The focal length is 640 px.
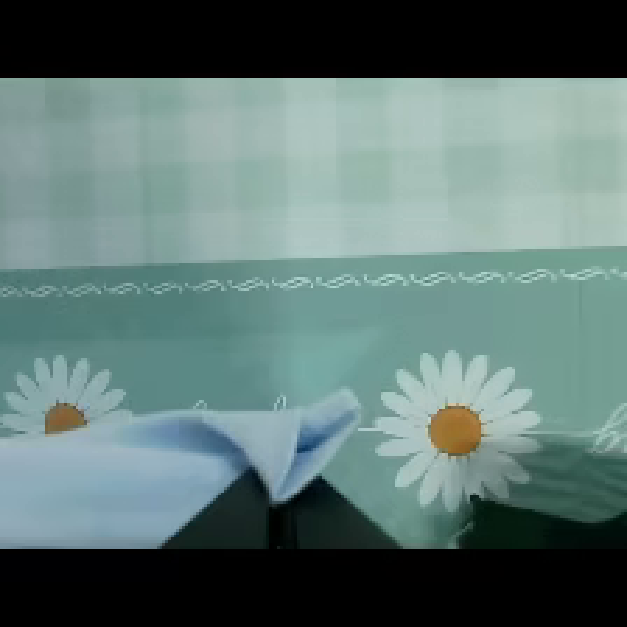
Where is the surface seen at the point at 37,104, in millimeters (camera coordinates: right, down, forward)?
(-195, -203, 535)

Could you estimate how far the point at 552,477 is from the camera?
480 mm

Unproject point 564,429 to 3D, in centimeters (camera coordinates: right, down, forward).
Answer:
(21.6, 6.0, 47.7)

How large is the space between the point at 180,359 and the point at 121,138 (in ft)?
0.62

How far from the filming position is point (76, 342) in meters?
0.54

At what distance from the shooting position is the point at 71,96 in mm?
534

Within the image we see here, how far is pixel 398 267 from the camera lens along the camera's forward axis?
495mm

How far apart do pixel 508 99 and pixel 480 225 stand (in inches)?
3.80

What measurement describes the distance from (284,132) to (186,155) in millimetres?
81

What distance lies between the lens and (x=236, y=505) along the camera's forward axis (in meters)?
0.15

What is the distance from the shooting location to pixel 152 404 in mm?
526

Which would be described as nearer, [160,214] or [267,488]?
[267,488]

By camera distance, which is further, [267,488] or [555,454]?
[555,454]

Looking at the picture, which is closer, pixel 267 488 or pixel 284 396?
pixel 267 488

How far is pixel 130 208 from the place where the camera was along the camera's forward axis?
527 millimetres

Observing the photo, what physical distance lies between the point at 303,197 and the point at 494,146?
14.8 centimetres

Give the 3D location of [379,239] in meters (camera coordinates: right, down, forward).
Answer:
(0.083, -0.085, 0.498)

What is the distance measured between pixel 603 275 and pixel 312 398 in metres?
0.23

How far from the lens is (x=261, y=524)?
0.481ft

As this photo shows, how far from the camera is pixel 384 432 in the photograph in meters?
0.50

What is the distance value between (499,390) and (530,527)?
0.328 ft
